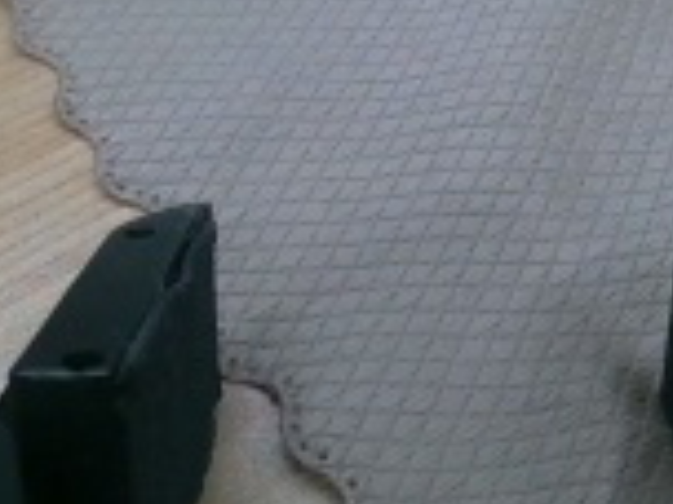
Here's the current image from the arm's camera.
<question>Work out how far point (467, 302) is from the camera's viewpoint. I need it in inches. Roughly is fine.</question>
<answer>5 inches</answer>
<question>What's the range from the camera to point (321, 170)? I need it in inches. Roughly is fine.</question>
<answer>5 inches</answer>
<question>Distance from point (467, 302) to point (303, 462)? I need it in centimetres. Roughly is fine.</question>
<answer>3 centimetres</answer>
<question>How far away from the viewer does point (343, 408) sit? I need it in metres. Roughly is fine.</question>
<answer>0.11 metres</answer>
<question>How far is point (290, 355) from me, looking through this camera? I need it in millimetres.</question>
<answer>111 millimetres</answer>
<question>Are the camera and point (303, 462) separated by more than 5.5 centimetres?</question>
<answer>Yes</answer>
